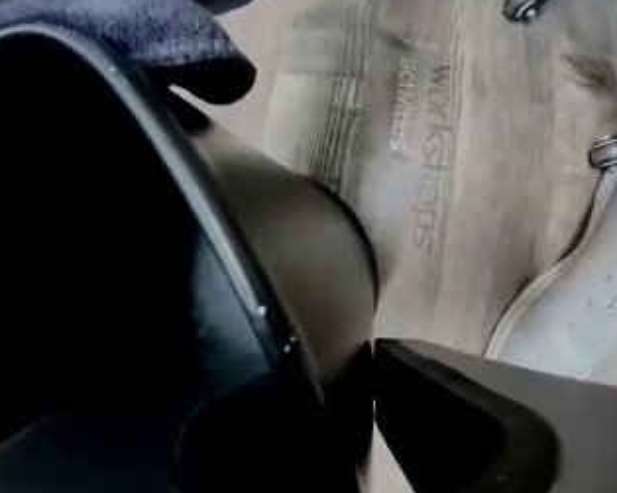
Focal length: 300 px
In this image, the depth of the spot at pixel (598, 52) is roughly 19.9 centimetres.
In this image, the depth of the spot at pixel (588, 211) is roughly 22.4 centimetres.
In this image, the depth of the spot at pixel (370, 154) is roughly 27.2 centimetres.
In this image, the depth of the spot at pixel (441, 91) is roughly 25.0 centimetres.
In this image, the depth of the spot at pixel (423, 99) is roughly 25.5 centimetres.
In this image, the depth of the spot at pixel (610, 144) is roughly 18.9 centimetres.
